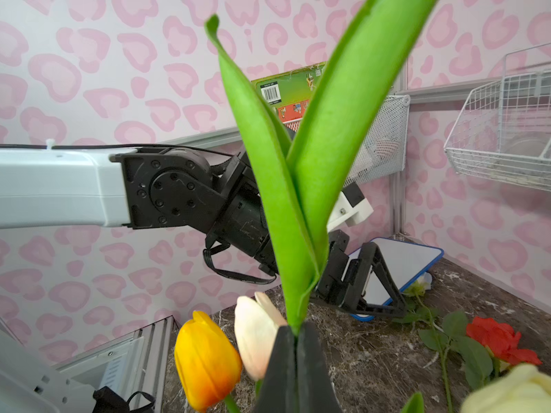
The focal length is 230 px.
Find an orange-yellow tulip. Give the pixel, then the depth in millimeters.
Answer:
(207, 361), 125 millimeters

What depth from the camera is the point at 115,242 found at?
1.776 feet

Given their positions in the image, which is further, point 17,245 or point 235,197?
point 17,245

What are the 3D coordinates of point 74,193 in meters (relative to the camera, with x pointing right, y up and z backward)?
(-0.149, 0.009, -0.182)

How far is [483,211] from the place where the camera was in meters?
0.506

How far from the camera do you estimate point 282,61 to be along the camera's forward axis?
21.13 inches

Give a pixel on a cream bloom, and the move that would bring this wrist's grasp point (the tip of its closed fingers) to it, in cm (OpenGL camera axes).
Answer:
[519, 390], offset (9.2, -1.8, 0.8)

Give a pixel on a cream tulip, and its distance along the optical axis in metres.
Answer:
(256, 331), 0.129 metres

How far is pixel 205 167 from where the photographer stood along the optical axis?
213 mm

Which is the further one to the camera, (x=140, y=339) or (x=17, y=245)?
(x=140, y=339)

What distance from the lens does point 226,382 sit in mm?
127

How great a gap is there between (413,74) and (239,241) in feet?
2.086

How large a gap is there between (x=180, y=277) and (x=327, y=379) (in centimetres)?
61.5

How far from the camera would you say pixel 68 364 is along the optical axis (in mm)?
558

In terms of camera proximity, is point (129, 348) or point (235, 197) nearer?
point (235, 197)

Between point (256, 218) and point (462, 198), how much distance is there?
0.578m

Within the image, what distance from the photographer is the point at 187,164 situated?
0.195m

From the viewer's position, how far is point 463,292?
48.5 centimetres

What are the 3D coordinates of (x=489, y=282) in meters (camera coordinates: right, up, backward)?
(0.497, -0.163, -0.505)

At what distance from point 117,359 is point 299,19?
822mm
